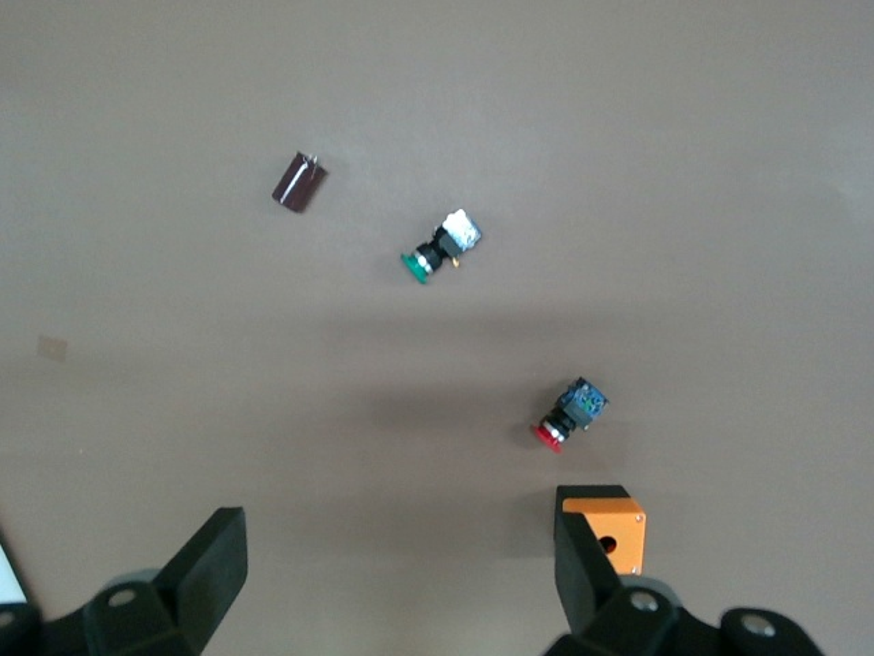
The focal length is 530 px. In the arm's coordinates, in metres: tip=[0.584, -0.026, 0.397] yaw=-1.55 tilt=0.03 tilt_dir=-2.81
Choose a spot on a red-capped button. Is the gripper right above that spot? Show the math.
Red-capped button: pixel (568, 416)
Going straight down, the gripper lands at: (422, 331)
Offset right in the image ≈ 0.151 m
Offset up in the image ≈ -0.088 m
Image right, in the arm's axes = (cos(yaw), sin(yaw)) = (cos(-1.55), sin(-1.55)) = (0.021, -1.000)
Image up, in the arm's axes = (-sin(yaw), cos(yaw)) = (1.000, 0.021)
Move = offset right · image right + offset up · image up = 0.151 · (0.021, -1.000) + (-0.088) · (1.000, 0.021) = (-0.085, -0.153) m
Target = tip + move = (0.584, -0.026) + (-0.085, -0.153) = (0.499, -0.179) m
Length of the move = √((-0.085)² + (-0.153)²) = 0.175 m
Lined up (within 0.02 m)? 0.175 ≥ 0.02, so no
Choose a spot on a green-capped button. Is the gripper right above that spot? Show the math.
Green-capped button: pixel (441, 250)
Going straight down, the gripper lands at: (422, 331)
Offset right in the image ≈ 0.021 m
Offset up in the image ≈ 0.083 m
Image right, in the arm's axes = (cos(yaw), sin(yaw)) = (cos(-1.55), sin(-1.55)) = (0.021, -1.000)
Image up, in the arm's axes = (-sin(yaw), cos(yaw)) = (1.000, 0.021)
Move = offset right · image right + offset up · image up = 0.021 · (0.021, -1.000) + 0.083 · (1.000, 0.021) = (0.083, -0.019) m
Target = tip + move = (0.584, -0.026) + (0.083, -0.019) = (0.667, -0.045) m
Length of the move = √(0.083² + (-0.019)²) = 0.085 m
Lined up (within 0.02 m)? 0.085 ≥ 0.02, so no
